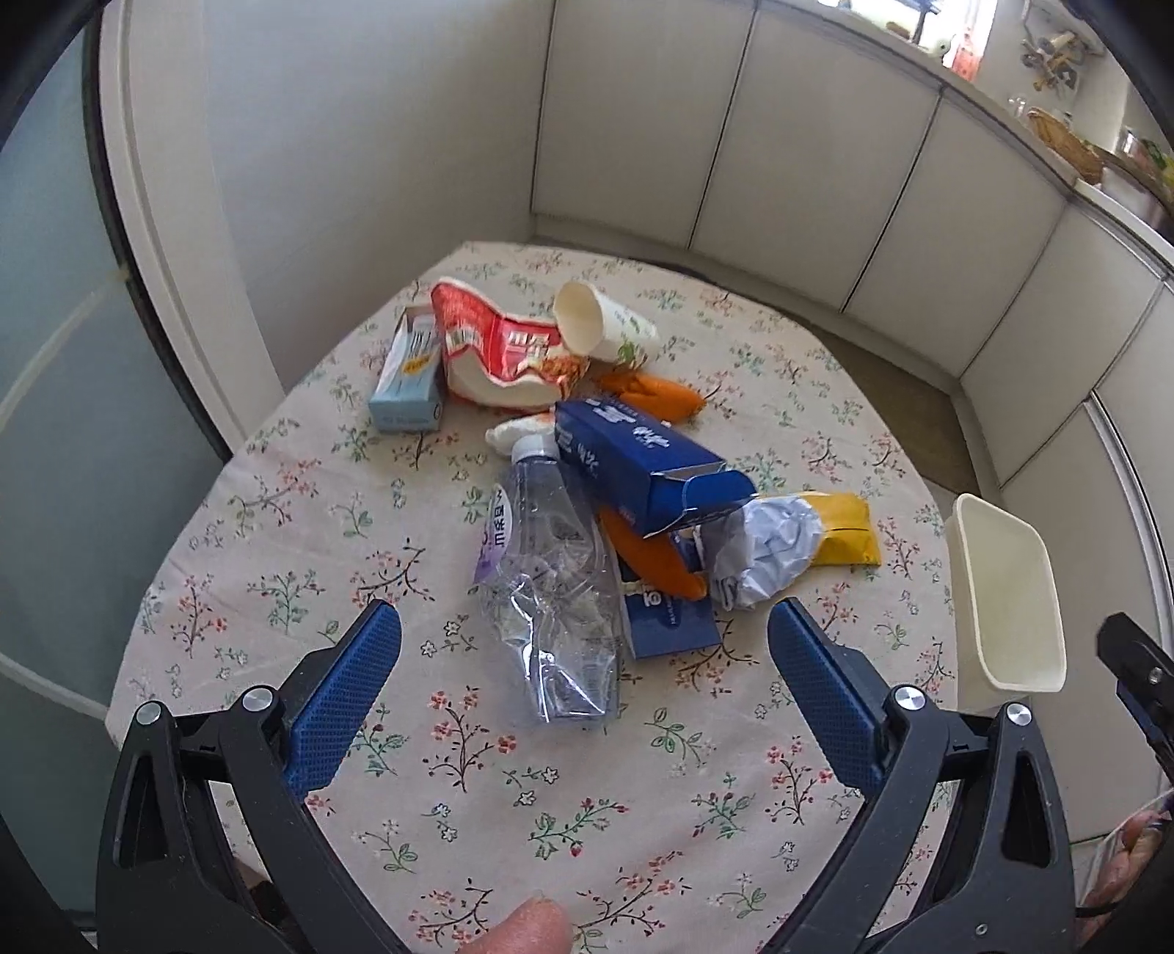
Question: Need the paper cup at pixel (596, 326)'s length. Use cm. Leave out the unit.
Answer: 8.9

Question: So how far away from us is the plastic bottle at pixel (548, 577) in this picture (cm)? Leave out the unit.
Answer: 23.8

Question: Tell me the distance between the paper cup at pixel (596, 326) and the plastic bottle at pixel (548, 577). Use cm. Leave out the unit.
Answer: 18.8

